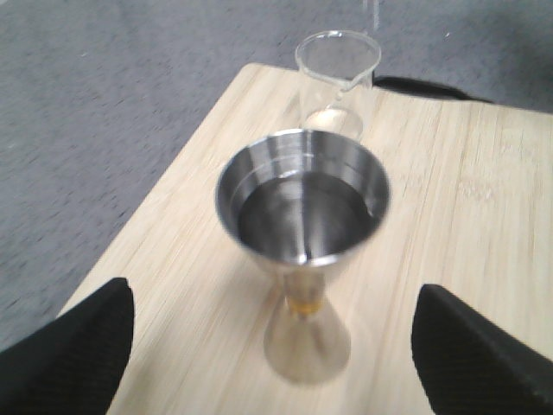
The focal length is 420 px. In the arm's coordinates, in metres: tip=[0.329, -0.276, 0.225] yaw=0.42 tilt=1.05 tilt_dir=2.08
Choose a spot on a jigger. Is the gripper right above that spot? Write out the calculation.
Jigger: pixel (302, 196)
Where the gripper would land: (296, 401)
Gap right in the picture ≈ 0.008 m
Gap up in the picture ≈ 0.035 m
Picture right, in the arm's axes = (cos(yaw), sin(yaw)) = (cos(0.42), sin(0.42)) = (0.913, 0.408)
Picture up, in the arm's axes = (-sin(yaw), cos(yaw)) = (-0.408, 0.913)
Move = gap right × picture right + gap up × picture up = 0.008 × (0.913, 0.408) + 0.035 × (-0.408, 0.913) = (-0.007, 0.035) m
New position = tip + move = (0.329, -0.276) + (-0.007, 0.035) = (0.322, -0.241) m
Distance to move = √((-0.007)² + 0.035²) = 0.036 m
Lined up (within 0.02 m)? 0.036 ≥ 0.02, so no
